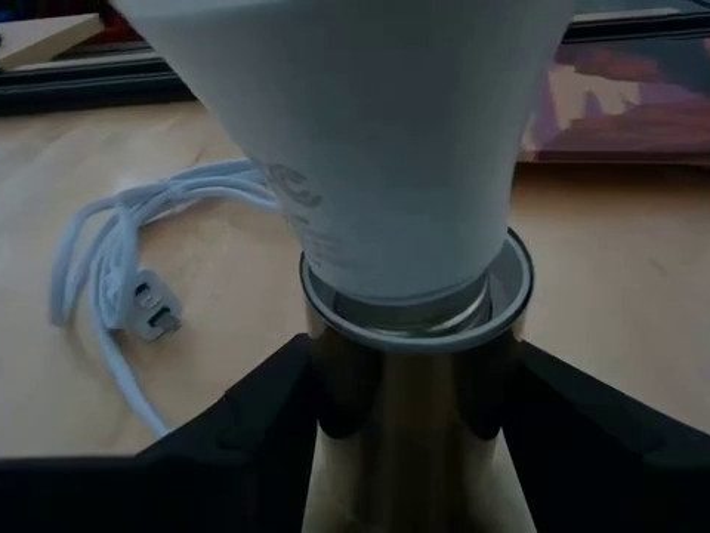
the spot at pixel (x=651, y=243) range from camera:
20.3 centimeters
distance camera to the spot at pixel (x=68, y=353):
18.8 centimeters
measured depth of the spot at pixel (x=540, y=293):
18.6 centimeters
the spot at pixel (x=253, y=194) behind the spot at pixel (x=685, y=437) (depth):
19.5 centimeters
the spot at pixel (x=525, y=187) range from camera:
24.8 centimeters
